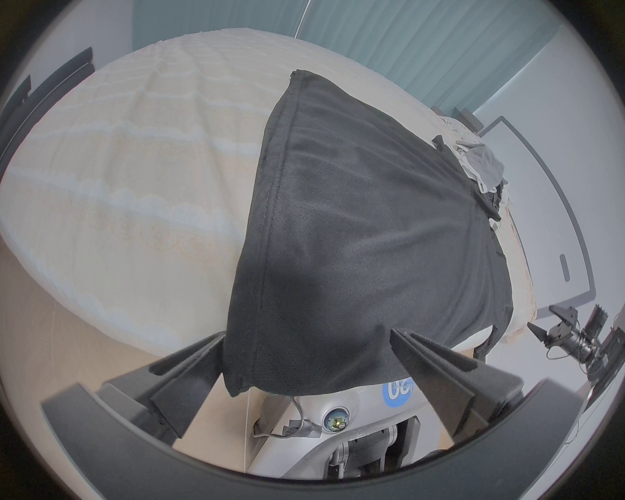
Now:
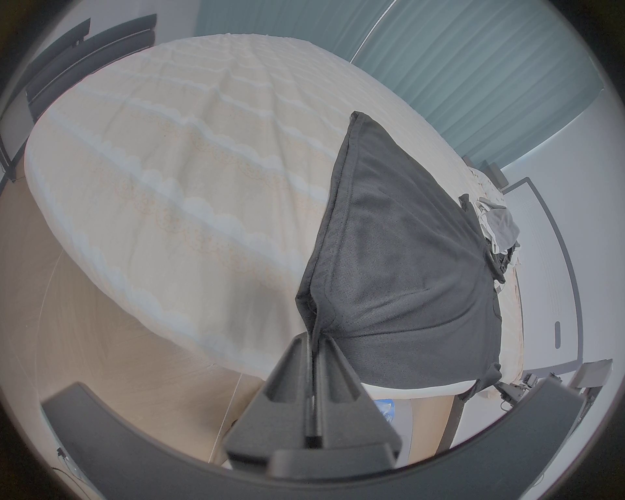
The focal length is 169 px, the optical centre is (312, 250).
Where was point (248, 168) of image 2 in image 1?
[170, 146]
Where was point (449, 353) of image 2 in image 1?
[455, 301]
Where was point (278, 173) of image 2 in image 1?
[202, 142]
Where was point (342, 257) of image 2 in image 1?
[280, 205]
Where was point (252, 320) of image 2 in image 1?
[184, 300]
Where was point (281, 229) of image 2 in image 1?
[205, 193]
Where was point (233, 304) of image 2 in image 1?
[162, 285]
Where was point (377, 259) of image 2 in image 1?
[331, 202]
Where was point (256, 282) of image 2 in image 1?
[182, 255]
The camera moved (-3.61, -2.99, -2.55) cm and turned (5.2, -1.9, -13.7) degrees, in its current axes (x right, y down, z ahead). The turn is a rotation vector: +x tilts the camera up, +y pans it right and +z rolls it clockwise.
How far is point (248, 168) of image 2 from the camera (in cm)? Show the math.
In image 1: (170, 146)
Lens distortion: too large to triangulate
Depth: about 14.2 cm
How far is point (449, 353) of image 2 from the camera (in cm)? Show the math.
In image 1: (455, 301)
Lens distortion: too large to triangulate
Depth: about 17.3 cm
